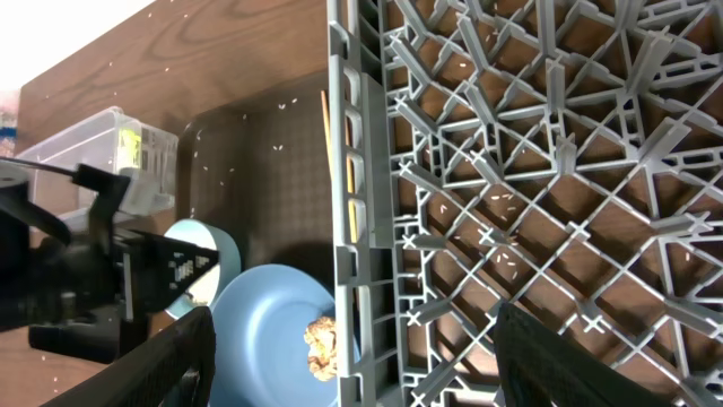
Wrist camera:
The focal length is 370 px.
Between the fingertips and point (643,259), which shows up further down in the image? the fingertips
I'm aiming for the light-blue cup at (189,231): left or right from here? left
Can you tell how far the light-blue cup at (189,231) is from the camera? 17.6in
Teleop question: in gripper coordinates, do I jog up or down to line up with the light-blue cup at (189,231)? down
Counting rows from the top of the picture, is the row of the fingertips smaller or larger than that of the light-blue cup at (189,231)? larger
